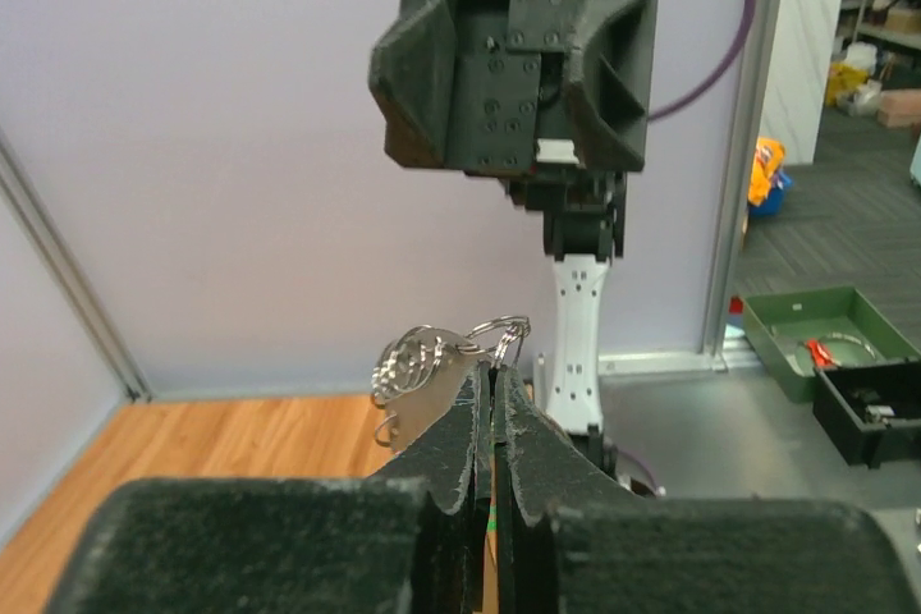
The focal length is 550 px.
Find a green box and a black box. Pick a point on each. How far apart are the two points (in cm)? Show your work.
Green box: at (793, 319), depth ~ 94.4 cm
Black box: at (880, 434), depth ~ 66.5 cm
Offset in the image plane ~ 14.3 cm
Depth offset = 94.4 - 66.5 = 27.9 cm
Distance = sqrt(offset in the image plane**2 + depth offset**2) = sqrt(14.3**2 + 27.9**2) = 31.4 cm
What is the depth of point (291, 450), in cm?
82.1
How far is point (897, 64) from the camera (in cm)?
447.5
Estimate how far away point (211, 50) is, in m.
0.688
